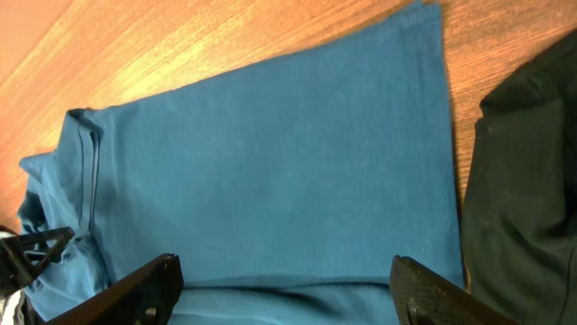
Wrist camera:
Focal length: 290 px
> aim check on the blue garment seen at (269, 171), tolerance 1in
no
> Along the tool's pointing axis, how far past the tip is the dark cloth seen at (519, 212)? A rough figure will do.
3in
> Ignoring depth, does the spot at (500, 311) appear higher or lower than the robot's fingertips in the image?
lower
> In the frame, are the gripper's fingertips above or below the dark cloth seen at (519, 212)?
below
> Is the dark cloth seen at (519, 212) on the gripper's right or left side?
right
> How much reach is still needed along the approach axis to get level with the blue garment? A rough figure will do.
7in
